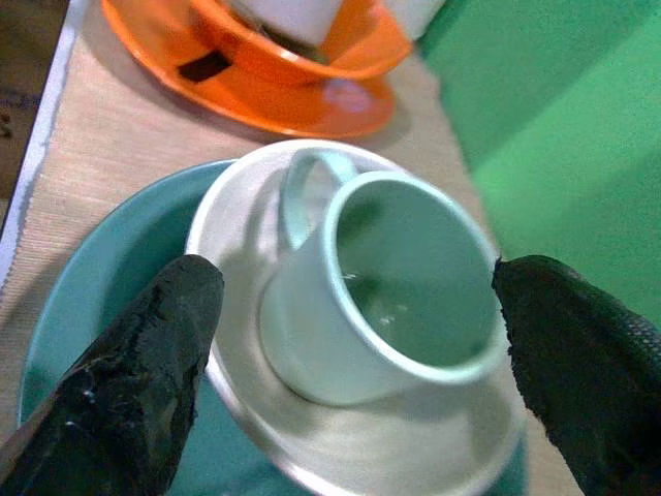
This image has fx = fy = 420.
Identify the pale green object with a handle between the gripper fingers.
It is a mug.
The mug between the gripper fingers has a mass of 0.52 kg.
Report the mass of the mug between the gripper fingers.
The mug's mass is 0.52 kg.
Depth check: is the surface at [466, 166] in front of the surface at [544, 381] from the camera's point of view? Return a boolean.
False
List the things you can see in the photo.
There is a pale green mug, a whitish saucer-like dish, a teal plate, orange dishes, parts of white items at the top, and two black gripper fingers.
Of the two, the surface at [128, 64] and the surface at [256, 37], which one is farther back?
The surface at [128, 64]
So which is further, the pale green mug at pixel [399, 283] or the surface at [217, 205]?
The pale green mug at pixel [399, 283]
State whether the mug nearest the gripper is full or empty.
Apparently empty
